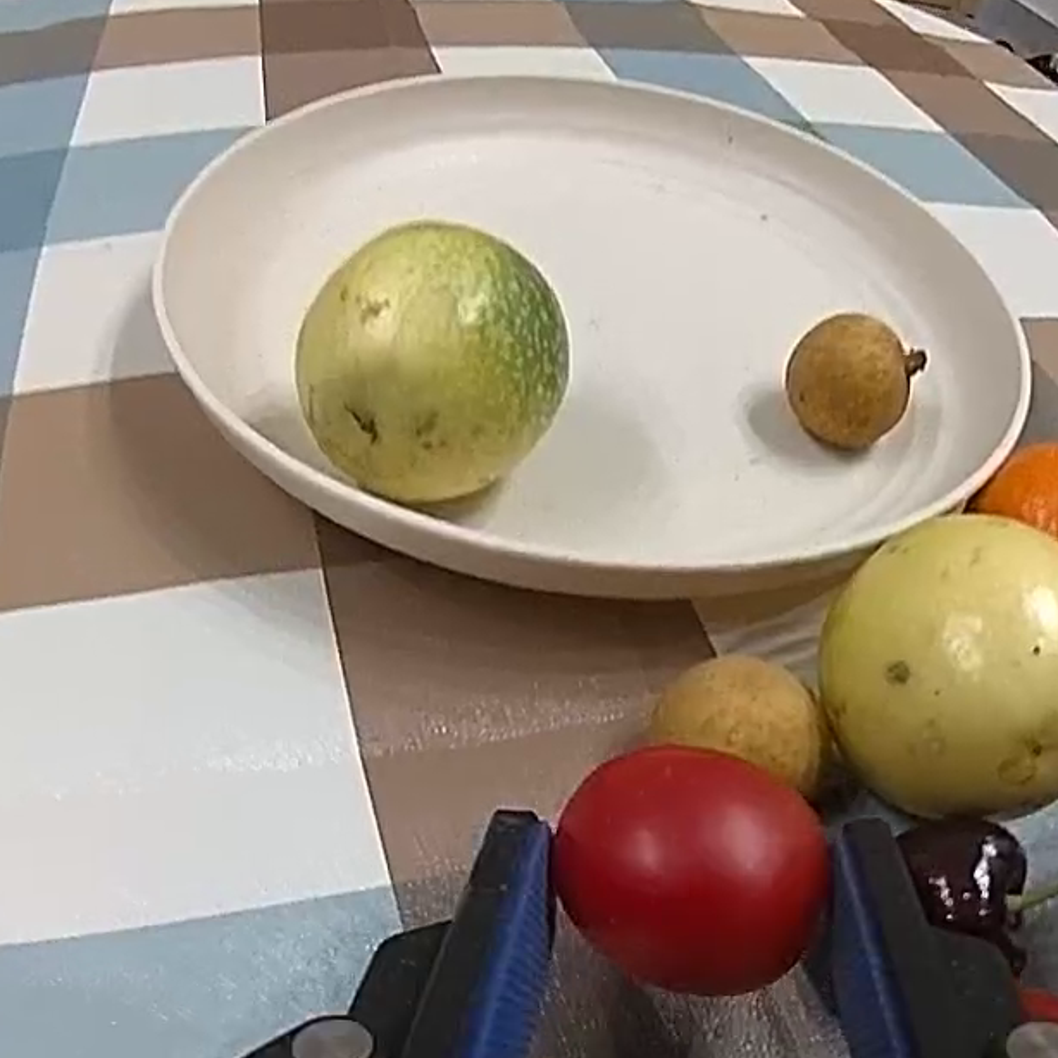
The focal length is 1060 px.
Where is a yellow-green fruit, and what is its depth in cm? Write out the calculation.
Location: (970, 653)
Opposite edges: (963, 514), (979, 811)
Size in pixels = sqrt((979 - 963)**2 + (811 - 514)**2) = 297 px
Real size ~ 4.5 cm
Depth = focal length * real size / size in pixels = 1060 * 4.5 / 297 = 16.1 cm
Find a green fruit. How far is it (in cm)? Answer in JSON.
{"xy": [435, 359], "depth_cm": 17.0}
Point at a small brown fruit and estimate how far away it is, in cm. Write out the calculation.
Location: (846, 381)
Opposite edges: (812, 437), (886, 325)
Size in pixels = sqrt((886 - 812)**2 + (437 - 325)**2) = 134 px
Real size ~ 3.0 cm
Depth = focal length * real size / size in pixels = 1060 * 3.0 / 134 = 23.7 cm
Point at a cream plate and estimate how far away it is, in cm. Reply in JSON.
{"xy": [693, 235], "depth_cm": 28.7}
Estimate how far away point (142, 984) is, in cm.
12.9
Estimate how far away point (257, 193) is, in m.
0.239
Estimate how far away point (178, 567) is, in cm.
18.1
